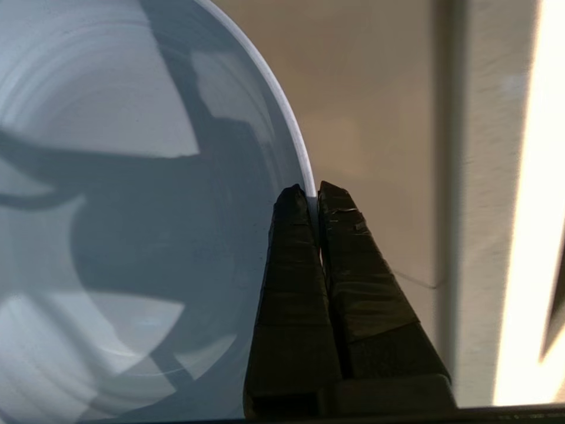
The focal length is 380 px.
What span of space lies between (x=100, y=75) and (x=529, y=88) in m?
0.224

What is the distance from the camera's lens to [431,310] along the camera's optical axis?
1.151 ft

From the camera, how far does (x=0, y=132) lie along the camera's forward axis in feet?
0.559

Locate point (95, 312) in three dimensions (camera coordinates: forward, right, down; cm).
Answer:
(17.9, -8.8, 4.7)

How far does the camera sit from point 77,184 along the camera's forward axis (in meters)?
0.176

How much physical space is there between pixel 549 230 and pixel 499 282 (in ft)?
0.183

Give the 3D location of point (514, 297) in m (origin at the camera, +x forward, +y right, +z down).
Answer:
(0.290, 0.177, 0.065)

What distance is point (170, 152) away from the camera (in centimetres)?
16.3

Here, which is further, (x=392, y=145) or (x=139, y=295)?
(x=392, y=145)

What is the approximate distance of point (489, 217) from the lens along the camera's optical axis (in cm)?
26.7

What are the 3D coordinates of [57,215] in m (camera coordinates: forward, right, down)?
(0.179, -0.105, 0.001)

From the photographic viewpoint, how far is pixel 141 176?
6.64 inches

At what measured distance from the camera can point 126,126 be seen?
0.165m

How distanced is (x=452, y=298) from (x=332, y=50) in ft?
0.750

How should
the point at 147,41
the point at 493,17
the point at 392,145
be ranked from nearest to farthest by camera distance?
the point at 147,41 < the point at 493,17 < the point at 392,145

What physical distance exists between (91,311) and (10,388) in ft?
0.142

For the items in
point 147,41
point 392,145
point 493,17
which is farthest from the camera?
point 392,145

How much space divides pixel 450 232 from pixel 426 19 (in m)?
0.154

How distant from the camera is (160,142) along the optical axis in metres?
0.163

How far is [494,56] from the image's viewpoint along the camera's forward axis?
8.69 inches

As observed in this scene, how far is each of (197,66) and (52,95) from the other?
0.234ft

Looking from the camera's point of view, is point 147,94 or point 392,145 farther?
point 392,145
